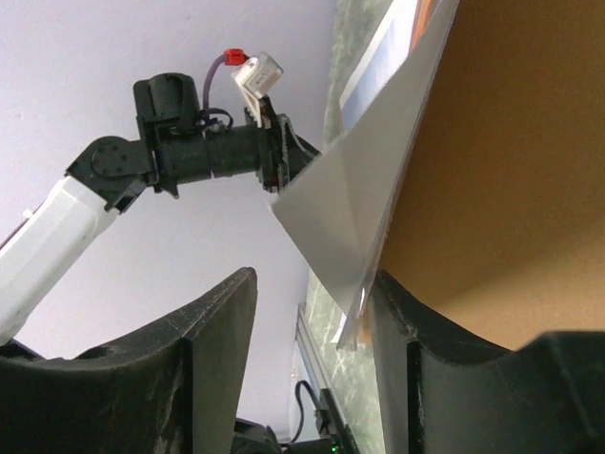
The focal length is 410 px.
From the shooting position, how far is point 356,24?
483mm

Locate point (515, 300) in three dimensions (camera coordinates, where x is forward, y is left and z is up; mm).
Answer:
(222, -119, -41)

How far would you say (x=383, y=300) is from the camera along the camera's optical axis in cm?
10.9

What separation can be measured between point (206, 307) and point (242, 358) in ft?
0.101

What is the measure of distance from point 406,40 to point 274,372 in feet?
2.075

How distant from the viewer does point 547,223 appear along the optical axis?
200 mm

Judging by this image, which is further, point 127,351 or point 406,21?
point 406,21

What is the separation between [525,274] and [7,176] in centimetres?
64.2

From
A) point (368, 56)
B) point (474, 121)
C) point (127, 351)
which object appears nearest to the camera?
point (127, 351)

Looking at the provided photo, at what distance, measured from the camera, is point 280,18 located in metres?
0.579

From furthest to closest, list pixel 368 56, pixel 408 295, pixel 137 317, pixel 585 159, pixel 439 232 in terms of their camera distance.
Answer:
pixel 137 317 → pixel 368 56 → pixel 439 232 → pixel 585 159 → pixel 408 295

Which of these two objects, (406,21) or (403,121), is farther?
(406,21)

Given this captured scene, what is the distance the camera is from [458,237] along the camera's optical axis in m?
0.276

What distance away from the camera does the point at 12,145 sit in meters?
0.569

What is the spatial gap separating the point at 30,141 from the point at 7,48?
0.115m

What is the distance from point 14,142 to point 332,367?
51.9cm

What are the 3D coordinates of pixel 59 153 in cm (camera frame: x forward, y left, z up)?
(58.3, 33.2, 10.1)

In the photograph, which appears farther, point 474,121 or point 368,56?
point 368,56

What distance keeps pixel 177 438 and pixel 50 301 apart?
2.233 ft

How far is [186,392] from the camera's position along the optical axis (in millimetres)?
80

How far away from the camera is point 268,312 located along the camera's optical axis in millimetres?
739

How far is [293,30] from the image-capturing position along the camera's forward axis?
587mm

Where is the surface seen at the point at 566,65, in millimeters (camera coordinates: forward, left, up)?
(189, -127, 78)
